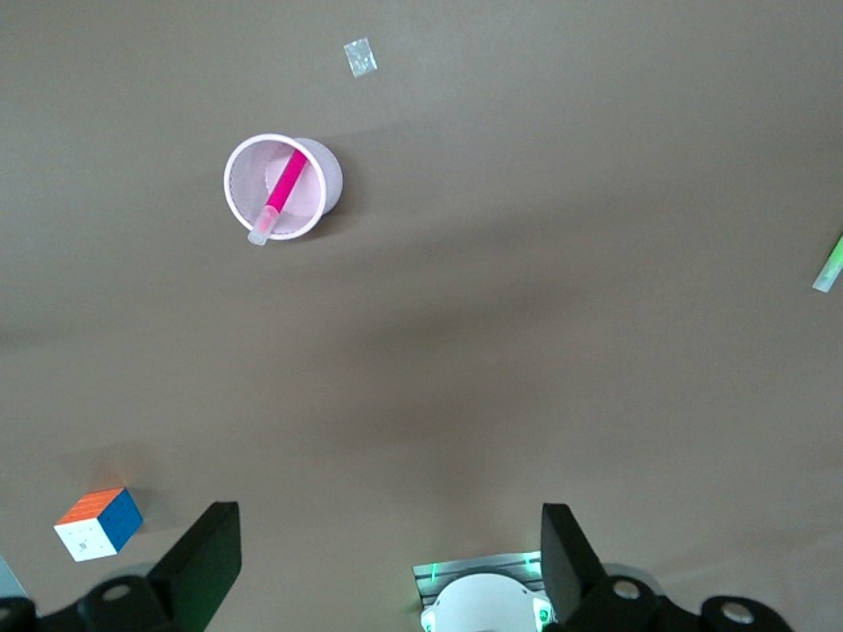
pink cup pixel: (283,183)
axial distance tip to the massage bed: no massage bed visible
